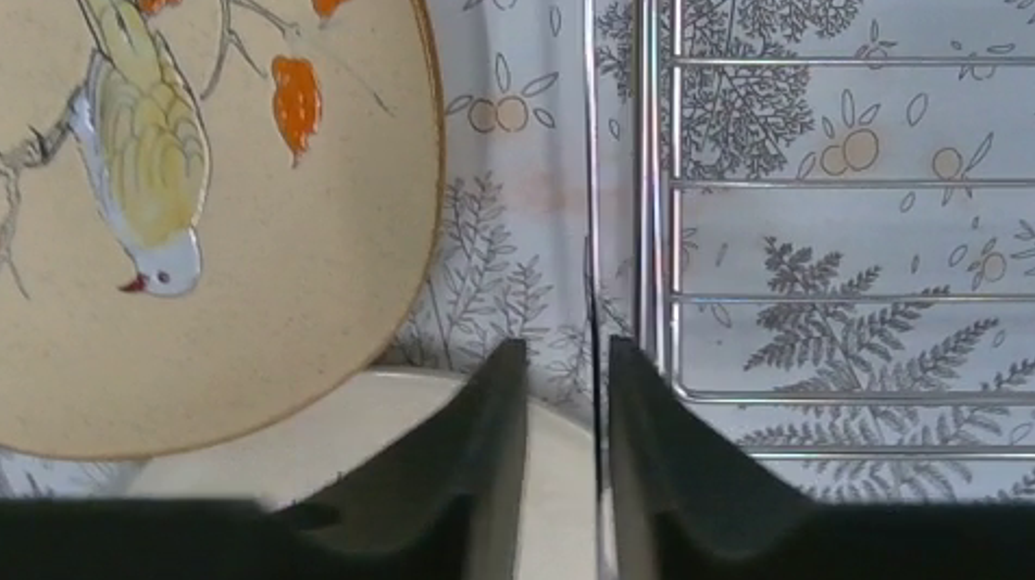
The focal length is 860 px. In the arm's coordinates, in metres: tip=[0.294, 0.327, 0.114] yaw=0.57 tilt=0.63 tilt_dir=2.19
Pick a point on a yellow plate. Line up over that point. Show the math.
Yellow plate: at (161, 129)
Spot straight below the gripper: (582, 229)
Offset right in the image: about -0.116 m
Offset up in the image: about 0.029 m
Image right, in the arm's axes = (cos(yaw), sin(yaw)) = (cos(0.57), sin(0.57)) = (0.842, 0.540)
Image up, in the arm's axes = (-sin(yaw), cos(yaw)) = (-0.540, 0.842)
Move = offset right * image right + offset up * image up = -0.116 * (0.842, 0.540) + 0.029 * (-0.540, 0.842) = (-0.113, -0.038) m
New position = tip + move = (0.294, 0.327) + (-0.113, -0.038) = (0.181, 0.289) m
Distance to move = sqrt((-0.113)^2 + (-0.038)^2) = 0.119 m
Lined up to begin with (within 0.02 m)? 0.119 >= 0.02, so no
